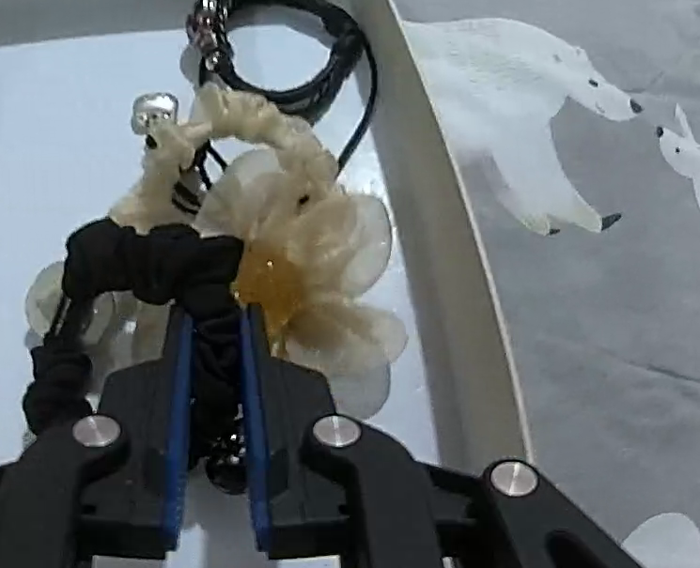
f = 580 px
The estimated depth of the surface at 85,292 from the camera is 0.123 m.
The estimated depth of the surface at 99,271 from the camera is 0.120 m.
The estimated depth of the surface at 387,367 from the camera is 0.153 m.
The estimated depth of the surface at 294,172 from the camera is 0.142 m.
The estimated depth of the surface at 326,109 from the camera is 0.190 m.
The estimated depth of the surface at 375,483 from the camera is 0.074 m.
